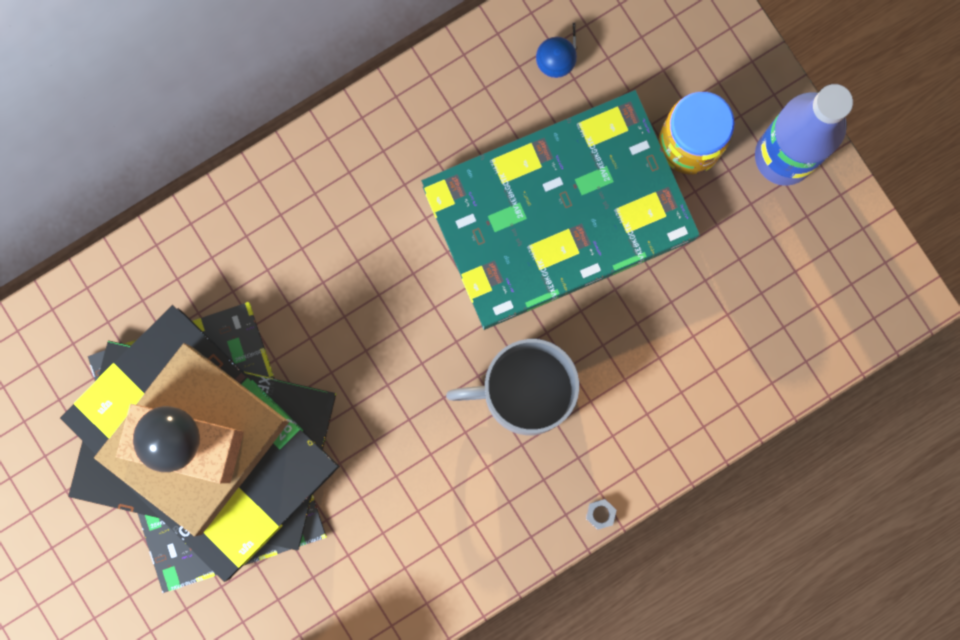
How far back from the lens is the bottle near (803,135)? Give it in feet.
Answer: Approximately 5 ft.
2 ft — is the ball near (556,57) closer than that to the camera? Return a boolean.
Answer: False
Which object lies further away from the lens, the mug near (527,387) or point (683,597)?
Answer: Point (683,597).
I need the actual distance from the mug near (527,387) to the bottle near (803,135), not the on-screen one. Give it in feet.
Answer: Approximately 1 ft.
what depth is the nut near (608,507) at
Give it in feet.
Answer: Approximately 5 ft.
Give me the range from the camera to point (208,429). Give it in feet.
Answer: Approximately 5 ft.
